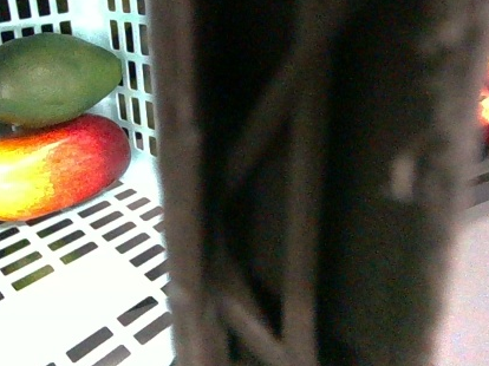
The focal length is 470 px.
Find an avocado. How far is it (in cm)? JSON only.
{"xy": [47, 79], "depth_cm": 27.7}
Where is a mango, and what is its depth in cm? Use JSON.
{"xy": [40, 168], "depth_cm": 28.4}
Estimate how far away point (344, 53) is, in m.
0.074
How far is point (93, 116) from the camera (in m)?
0.324
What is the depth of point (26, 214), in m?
0.284
